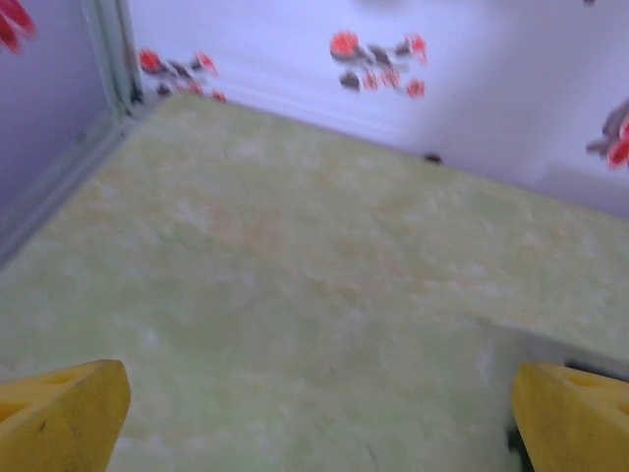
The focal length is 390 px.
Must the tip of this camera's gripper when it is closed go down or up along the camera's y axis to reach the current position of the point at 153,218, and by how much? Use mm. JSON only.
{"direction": "up", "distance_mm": 45}

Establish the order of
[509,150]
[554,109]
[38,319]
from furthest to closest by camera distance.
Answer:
[509,150], [554,109], [38,319]

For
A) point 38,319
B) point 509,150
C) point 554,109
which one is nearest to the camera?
point 38,319

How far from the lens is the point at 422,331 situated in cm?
32.8

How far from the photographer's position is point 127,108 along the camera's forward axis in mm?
478

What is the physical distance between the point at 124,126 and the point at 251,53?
17.1cm

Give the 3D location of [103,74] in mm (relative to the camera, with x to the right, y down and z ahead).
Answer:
(-254, -194, 460)

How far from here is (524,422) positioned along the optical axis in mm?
89

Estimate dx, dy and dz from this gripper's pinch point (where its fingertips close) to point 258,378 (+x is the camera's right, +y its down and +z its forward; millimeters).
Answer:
(-42, 74, 186)

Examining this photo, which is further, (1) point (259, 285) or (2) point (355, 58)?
(2) point (355, 58)

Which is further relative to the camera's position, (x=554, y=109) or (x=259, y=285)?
(x=554, y=109)

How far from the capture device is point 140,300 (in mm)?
302

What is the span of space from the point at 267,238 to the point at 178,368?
0.14m

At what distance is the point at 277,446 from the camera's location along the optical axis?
255 millimetres

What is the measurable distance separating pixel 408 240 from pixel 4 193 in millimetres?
402

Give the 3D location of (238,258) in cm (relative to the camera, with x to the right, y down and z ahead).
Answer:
(-6.8, 2.0, 34.3)

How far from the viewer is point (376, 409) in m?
0.28

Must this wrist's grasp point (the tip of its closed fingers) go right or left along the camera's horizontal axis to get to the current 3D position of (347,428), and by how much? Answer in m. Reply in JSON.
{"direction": "right", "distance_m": 0.022}

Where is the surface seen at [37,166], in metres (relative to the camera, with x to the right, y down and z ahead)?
(-0.294, -0.073, 0.406)

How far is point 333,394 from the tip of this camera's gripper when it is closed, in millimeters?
207

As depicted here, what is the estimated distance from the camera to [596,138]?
432mm

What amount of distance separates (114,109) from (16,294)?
285mm

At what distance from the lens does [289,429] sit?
0.863 ft

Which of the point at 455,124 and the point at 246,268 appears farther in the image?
the point at 455,124

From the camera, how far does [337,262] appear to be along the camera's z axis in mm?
359

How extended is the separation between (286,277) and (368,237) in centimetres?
9.7

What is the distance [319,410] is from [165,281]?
0.521 feet
